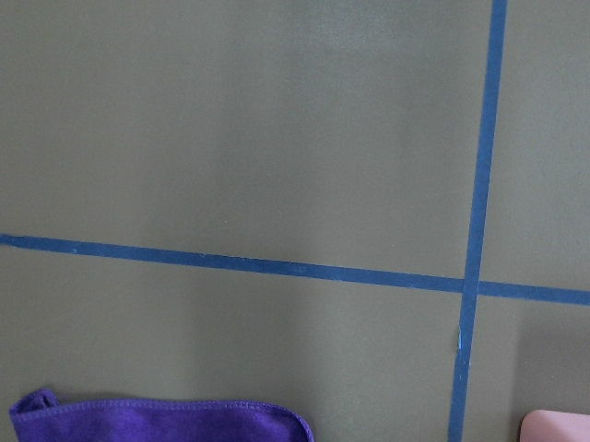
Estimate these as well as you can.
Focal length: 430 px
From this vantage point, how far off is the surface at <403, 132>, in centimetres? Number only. 30.1
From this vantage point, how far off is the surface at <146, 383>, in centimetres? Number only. 31.8
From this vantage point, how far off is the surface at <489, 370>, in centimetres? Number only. 29.9
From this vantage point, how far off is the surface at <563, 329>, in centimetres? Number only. 29.5
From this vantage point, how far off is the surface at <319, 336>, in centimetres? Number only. 30.8
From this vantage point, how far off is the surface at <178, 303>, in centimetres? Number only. 31.5
